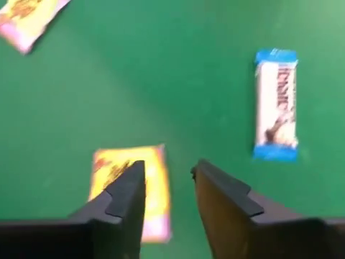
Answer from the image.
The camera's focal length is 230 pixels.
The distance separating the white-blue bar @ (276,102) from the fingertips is 13.5 cm.
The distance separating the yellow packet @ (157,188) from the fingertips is 10.1 cm.
